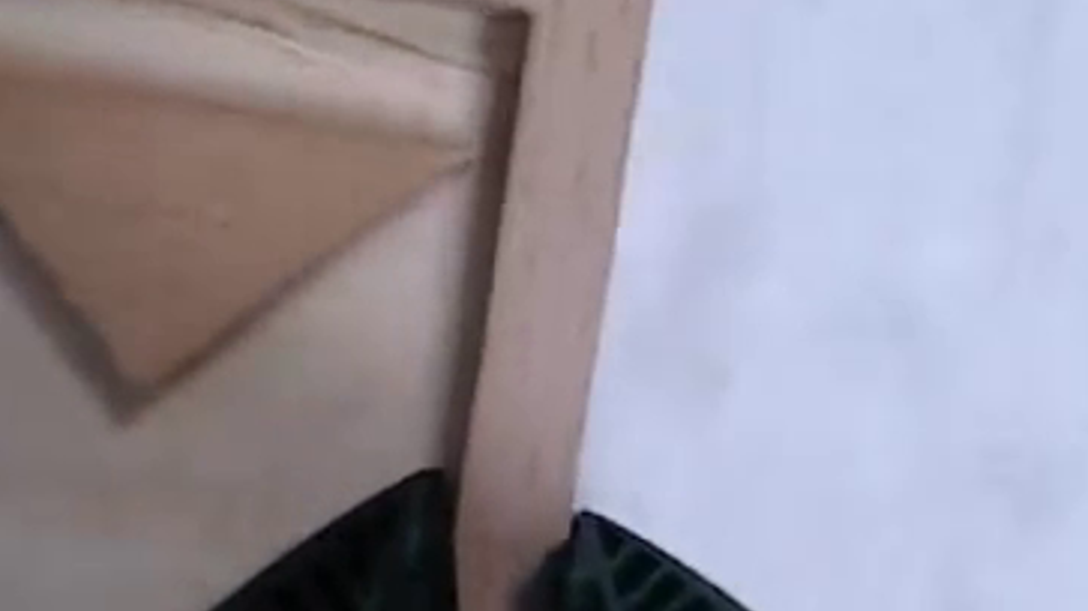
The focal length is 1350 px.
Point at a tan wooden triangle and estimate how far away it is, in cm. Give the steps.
Pixel: (172, 208)
Opposite edges: (121, 376), (174, 93)
Apparent span = √((174 − 121)² + (376 − 93)²) = 288 px
True span ≈ 2.8 cm
Depth = focal length × true span / apparent span = 1350 × 2.8 / 288 = 13.1 cm
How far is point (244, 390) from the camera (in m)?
0.137
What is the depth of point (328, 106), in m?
0.133
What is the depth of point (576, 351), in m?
0.132
